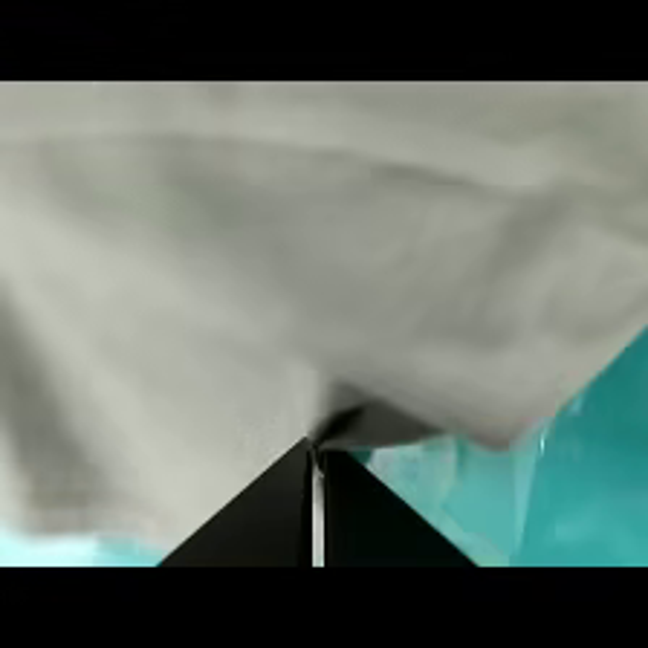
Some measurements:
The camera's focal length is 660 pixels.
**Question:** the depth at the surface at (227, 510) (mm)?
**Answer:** 124

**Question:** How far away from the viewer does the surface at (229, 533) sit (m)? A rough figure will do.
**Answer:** 0.11

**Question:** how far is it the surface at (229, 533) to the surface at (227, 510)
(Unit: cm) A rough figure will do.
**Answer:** 1

